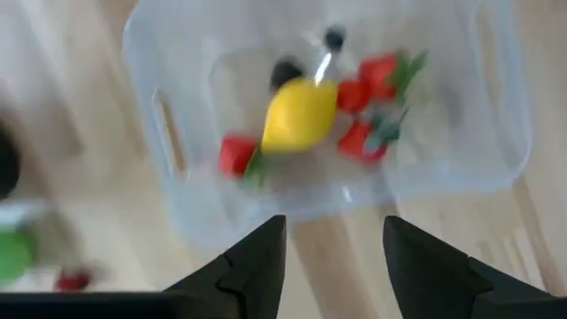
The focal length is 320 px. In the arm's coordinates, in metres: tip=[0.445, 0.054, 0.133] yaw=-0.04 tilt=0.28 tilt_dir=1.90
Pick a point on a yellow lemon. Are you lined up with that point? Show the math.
Yellow lemon: pixel (302, 107)
Going straight down, the gripper lands at: (344, 187)
Gap right in the picture ~ -0.026 m
Gap up in the picture ~ 0.056 m
Picture right, in the arm's axes = (cos(yaw), sin(yaw)) = (cos(-0.04), sin(-0.04)) = (0.999, -0.040)
Picture up, in the arm's axes = (-sin(yaw), cos(yaw)) = (0.040, 0.999)
Move = gap right * picture right + gap up * picture up = -0.026 * (0.999, -0.040) + 0.056 * (0.040, 0.999) = (-0.024, 0.057) m
New position = tip + move = (0.445, 0.054) + (-0.024, 0.057) = (0.421, 0.111) m
Distance to move = sqrt((-0.024)**2 + 0.057**2) = 0.062 m
Lined up (within 0.02 m)? 0.062 >= 0.02, so no
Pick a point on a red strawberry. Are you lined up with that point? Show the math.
Red strawberry: pixel (239, 145)
Going straight down, the gripper lands at: (344, 187)
Gap right in the picture ~ -0.072 m
Gap up in the picture ~ 0.032 m
Picture right, in the arm's axes = (cos(yaw), sin(yaw)) = (cos(-0.04), sin(-0.04)) = (0.999, -0.040)
Picture up, in the arm's axes = (-sin(yaw), cos(yaw)) = (0.040, 0.999)
Move = gap right * picture right + gap up * picture up = -0.072 * (0.999, -0.040) + 0.032 * (0.040, 0.999) = (-0.071, 0.035) m
New position = tip + move = (0.445, 0.054) + (-0.071, 0.035) = (0.374, 0.089) m
Distance to move = sqrt((-0.071)**2 + 0.035**2) = 0.079 m
Lined up (within 0.02 m)? 0.079 >= 0.02, so no
